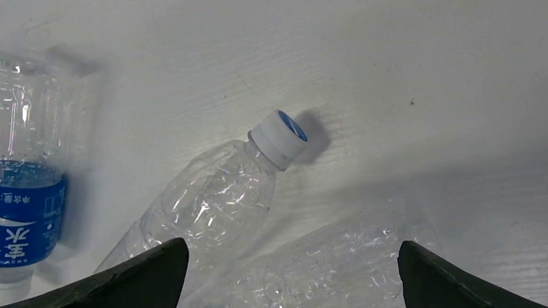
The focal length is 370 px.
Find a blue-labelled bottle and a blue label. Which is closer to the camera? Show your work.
Blue-labelled bottle: pixel (31, 87), depth ≈ 30.3 cm
Blue label: pixel (27, 213), depth ≈ 27.2 cm
Comparison: 27.2 < 30.3
Closer: blue label
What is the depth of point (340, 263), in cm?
25.7
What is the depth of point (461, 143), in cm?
22.3
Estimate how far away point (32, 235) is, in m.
0.280
